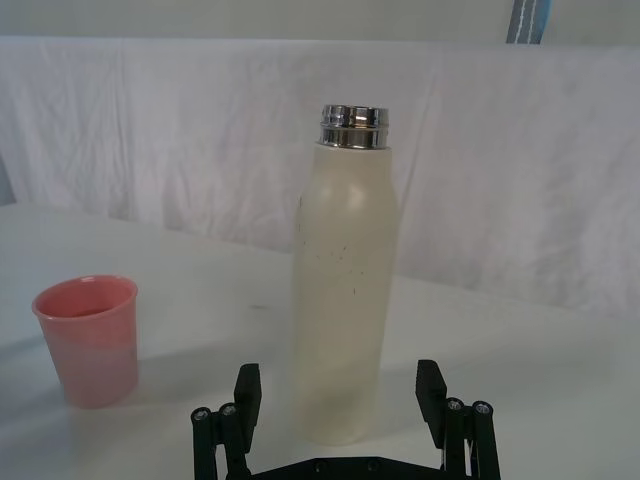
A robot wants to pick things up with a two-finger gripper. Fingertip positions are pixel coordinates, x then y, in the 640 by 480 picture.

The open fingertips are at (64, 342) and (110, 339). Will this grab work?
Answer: No

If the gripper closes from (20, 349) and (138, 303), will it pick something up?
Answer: Yes

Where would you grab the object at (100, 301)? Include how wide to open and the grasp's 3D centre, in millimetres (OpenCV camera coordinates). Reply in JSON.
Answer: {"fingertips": [[21, 345], [156, 316]], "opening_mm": 89, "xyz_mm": [-174, 63, 296]}

